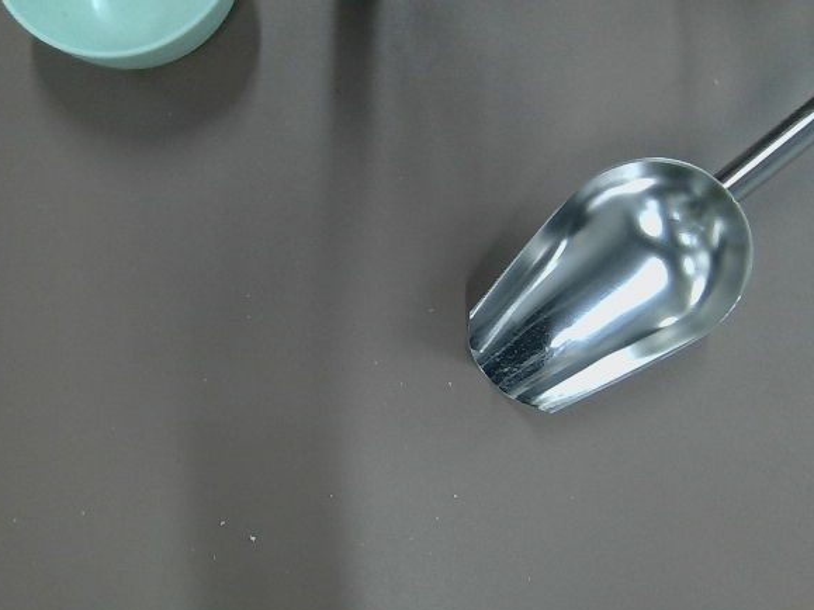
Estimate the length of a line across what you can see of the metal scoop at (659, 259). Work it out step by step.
Real span ≈ 9.8 cm
Opposite edges: (612, 167), (699, 337)
Apparent span = √((699 − 612)² + (337 − 167)²) = 191 px
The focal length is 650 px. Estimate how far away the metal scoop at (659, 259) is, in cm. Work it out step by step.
Depth = focal length × real span ÷ apparent span = 650 × 9.8 ÷ 191 = 33.4 cm
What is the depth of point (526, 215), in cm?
36.4
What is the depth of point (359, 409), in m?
0.366
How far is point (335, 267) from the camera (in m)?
0.369
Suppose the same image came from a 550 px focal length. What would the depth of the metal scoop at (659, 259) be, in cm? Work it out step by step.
Depth = focal length × real span ÷ apparent span = 550 × 9.8 ÷ 191 = 28.2 cm
